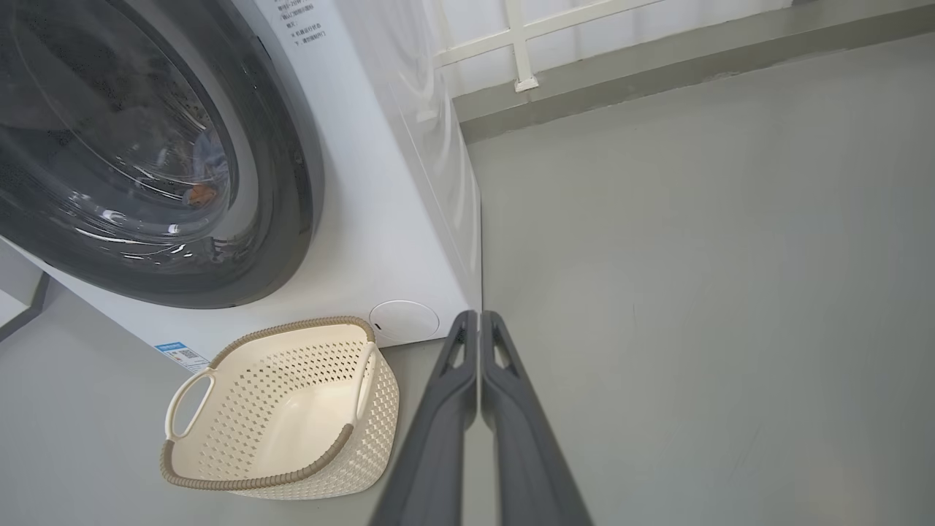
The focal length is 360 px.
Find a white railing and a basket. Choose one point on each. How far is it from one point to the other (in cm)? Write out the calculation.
White railing: at (521, 31), depth ~ 90.2 cm
Basket: at (283, 439), depth ~ 54.4 cm
Difference across the image ~ 96.5 cm
Depth difference = 90.2 - 54.4 = 35.8 cm
Distance = sqrt(difference across the image**2 + depth difference**2) = sqrt(96.5**2 + 35.8**2) = 102.9 cm
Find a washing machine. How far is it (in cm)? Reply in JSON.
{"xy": [242, 196], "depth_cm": 35.3}
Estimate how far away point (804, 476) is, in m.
0.306
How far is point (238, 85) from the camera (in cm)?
27.1
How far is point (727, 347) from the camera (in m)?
0.416
